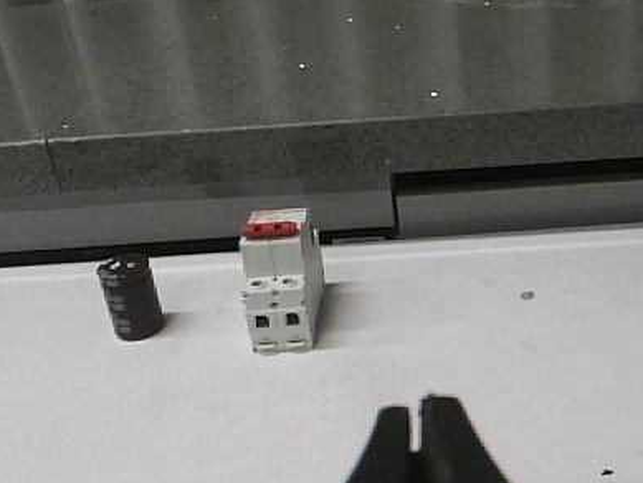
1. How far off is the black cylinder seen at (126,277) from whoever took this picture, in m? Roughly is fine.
approx. 0.48 m
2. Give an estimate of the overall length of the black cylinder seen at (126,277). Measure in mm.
approx. 52 mm
